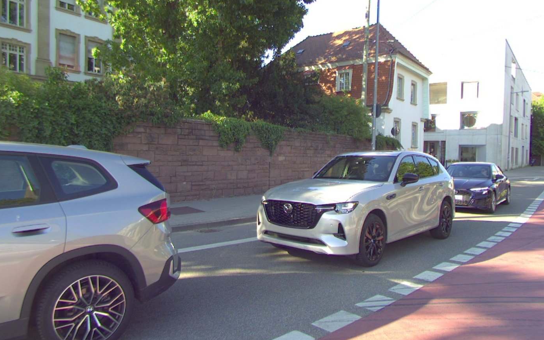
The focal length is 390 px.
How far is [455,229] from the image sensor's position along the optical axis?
27.6ft

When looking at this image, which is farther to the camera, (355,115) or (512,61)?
(512,61)

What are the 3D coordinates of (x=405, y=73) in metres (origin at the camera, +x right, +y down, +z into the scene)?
(9.64, -6.75, 28.23)

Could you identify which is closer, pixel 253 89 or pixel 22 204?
pixel 22 204

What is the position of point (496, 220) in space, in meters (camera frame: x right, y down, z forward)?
(5.44, 1.18, 9.60)

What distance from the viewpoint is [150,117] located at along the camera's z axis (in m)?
10.6

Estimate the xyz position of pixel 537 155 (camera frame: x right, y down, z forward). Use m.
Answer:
(46.26, -2.53, 68.88)

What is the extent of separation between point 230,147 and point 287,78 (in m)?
6.74

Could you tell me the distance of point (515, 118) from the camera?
47.8 meters

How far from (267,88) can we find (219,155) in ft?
19.6

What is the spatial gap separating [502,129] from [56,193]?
46804 mm

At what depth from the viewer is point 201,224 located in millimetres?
8754

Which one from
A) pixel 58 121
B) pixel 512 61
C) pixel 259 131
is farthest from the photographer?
pixel 512 61

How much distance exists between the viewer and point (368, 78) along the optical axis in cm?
2373

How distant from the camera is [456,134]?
44382mm

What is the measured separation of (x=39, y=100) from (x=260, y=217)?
20.2 ft

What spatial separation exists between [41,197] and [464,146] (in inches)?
2135

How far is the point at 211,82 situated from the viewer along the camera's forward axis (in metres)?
15.0

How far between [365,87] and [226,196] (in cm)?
1438

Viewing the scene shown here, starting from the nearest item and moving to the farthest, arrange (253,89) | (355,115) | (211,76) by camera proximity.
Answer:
(211,76) → (253,89) → (355,115)

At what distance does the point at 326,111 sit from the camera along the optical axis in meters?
20.2

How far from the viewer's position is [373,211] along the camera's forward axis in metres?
5.67

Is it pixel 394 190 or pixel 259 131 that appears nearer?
pixel 394 190
